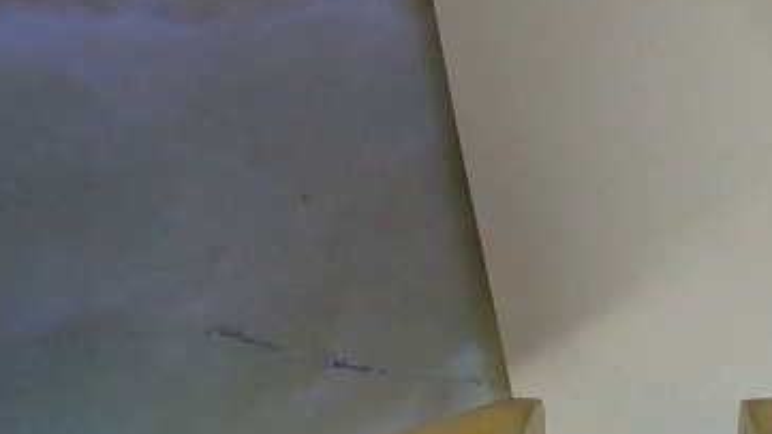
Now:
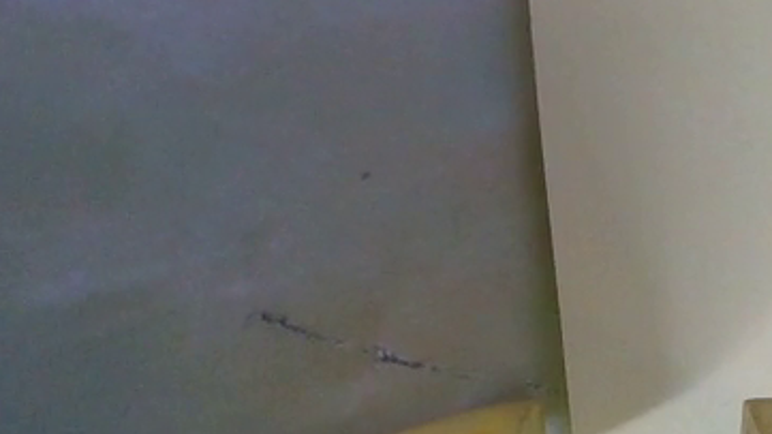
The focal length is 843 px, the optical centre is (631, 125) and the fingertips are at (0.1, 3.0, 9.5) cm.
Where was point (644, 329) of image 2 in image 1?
[576, 327]
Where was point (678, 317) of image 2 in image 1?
[608, 314]
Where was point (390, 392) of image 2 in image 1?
[343, 395]
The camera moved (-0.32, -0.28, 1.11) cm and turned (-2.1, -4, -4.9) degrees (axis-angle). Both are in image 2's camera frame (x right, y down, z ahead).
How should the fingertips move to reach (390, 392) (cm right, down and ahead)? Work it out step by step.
Match in image 1: (343, 395)
Lens distortion: small
With the camera's turn undone = (343, 395) rotated by (2.1, 4, 4.9) degrees = (390, 334)
Parallax in y = 334 - 392 = -58 px
Pixels from centre = 334 - 125 = 209 px
Depth = (focal length * move down - pixels from centre * move ahead) / parallax = (843 * (-0.28) - 209 * 1.11) / (-58) = (-236.04 - 231.99) / (-58) = -468.03 / (-58) = 8.1 cm
Right of the camera = (x - centre x) * depth / focal length = (390 - 631) * 8.1 / 843 = -2.3 cm
Down from the camera = (y - centre y) * depth / focal length = (392 - 125) * 8.1 / 843 = 2.6 cm
Offset = (right, down, depth) - fingertips = (-2.3, 2.6, 8.1) - (0.1, 3.0, 9.5) = (-2.4, -0.4, -1.4) cm
If I closed now, would that point be between the fingertips? maybe
